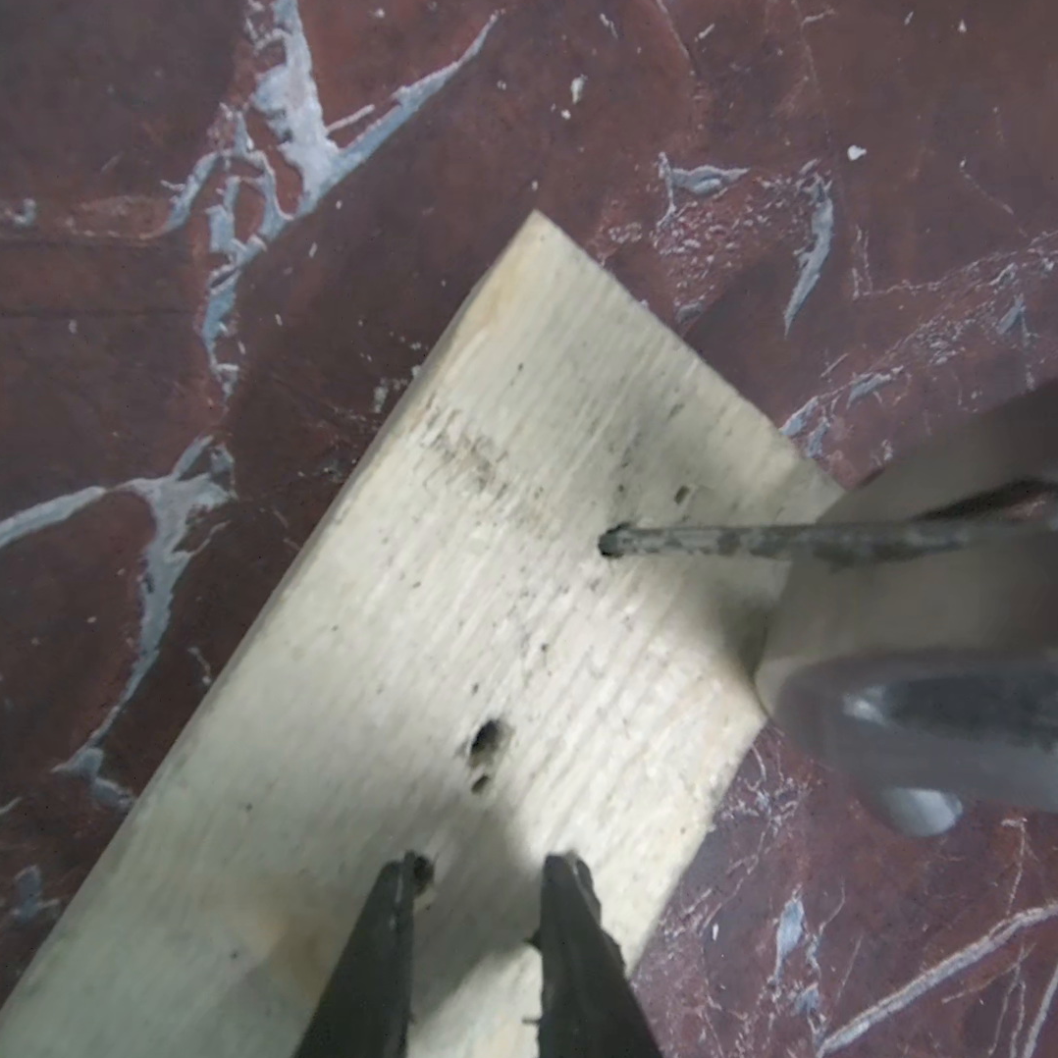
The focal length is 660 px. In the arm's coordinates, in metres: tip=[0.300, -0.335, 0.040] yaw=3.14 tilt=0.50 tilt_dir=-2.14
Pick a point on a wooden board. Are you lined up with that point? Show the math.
Wooden board: pixel (432, 659)
Spot straight below the gripper: (470, 870)
Error right in the image ≈ -0.005 m
Error up in the image ≈ 0.029 m
Image right, in the arm's axes = (cos(yaw), sin(yaw)) = (cos(3.14), sin(3.14)) = (-1.000, 0.002)
Image up, in the arm's axes = (-sin(yaw), cos(yaw)) = (-0.002, -1.000)
Move = error right × image right + error up × image up = -0.005 × (-1.000, 0.002) + 0.029 × (-0.002, -1.000) = (0.005, -0.029) m
New position = tip + move = (0.300, -0.335) + (0.005, -0.029) = (0.305, -0.364) m
Distance to move = √(0.005² + (-0.029)²) = 0.029 m
Lined up (within 0.02 m)? 0.029 ≥ 0.02, so no
